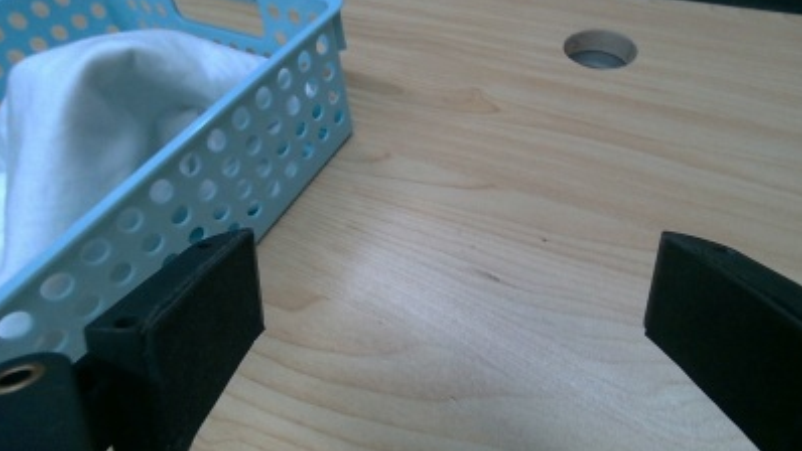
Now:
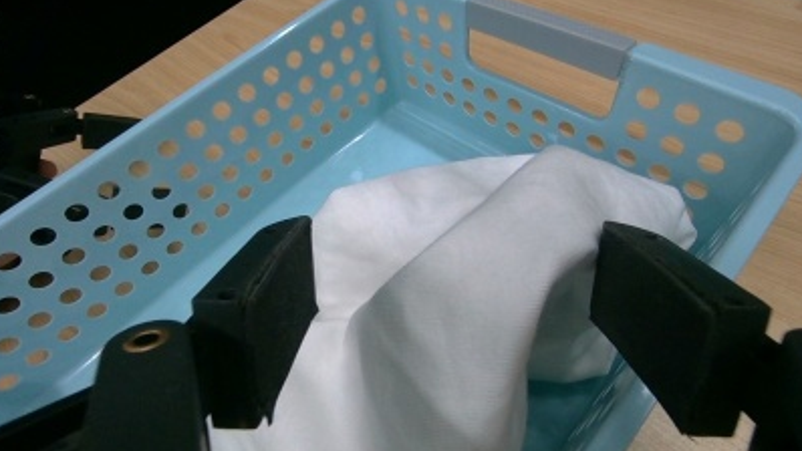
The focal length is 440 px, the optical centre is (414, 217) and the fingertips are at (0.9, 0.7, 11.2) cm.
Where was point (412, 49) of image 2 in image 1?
[139, 15]
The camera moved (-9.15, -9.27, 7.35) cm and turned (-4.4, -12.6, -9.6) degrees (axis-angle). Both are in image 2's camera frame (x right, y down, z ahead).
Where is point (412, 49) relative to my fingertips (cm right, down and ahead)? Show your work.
Same point in image 1: (139, 15)
Lens distortion: small
With the camera's turn undone = (139, 15) rotated by (4.4, 12.6, 9.6) degrees = (287, -39)
Shift in x = 287 − 412 = -125 px
Pixels from centre = 287 − 414 = -127 px
Depth = (focal length × move right − pixels from centre × move ahead) ÷ shift = (440 × (-9.15) − (-127) × 7.35) ÷ (-125) = (-4026 − (-933.45)) ÷ (-125) = -3092.55 ÷ (-125) = 24.7 cm
Right of the camera = (x − centre x) × depth ÷ focal length = (412 − 414) × 24.7 ÷ 440 = -0.1 cm
Down from the camera = (y − centre y) × depth ÷ focal length = (49 − 217) × 24.7 ÷ 440 = -9.4 cm
Offset = (right, down, depth) − fingertips = (-0.1, -9.4, 24.7) − (0.9, 0.7, 11.2) = (-1.0, -10.1, 13.5) cm
Between the fingers? no
